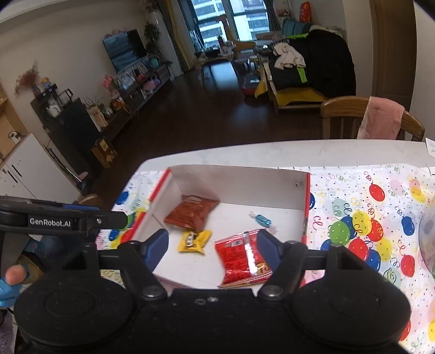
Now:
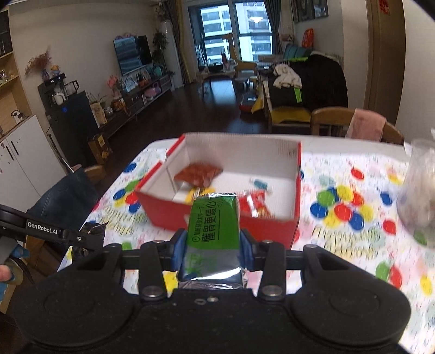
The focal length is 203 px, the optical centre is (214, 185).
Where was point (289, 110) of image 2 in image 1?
[295, 91]
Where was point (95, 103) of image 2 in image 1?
[93, 106]
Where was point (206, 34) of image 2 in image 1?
[199, 18]
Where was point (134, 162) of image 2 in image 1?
[126, 190]
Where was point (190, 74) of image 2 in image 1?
[188, 60]
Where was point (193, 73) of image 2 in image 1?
[191, 60]
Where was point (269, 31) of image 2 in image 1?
[264, 8]
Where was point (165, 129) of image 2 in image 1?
[168, 123]
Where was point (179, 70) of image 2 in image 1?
[176, 58]
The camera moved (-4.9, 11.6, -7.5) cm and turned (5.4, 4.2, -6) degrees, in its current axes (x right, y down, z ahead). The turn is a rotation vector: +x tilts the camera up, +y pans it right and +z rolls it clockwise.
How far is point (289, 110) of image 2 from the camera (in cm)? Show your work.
Match in image 1: (295, 91)
Lens distortion: too large to triangulate
Depth by eye ~ 184.6 cm
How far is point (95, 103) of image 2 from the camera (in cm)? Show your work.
Match in image 1: (93, 106)
Lens distortion: too large to triangulate
Depth by eye ~ 221.8 cm
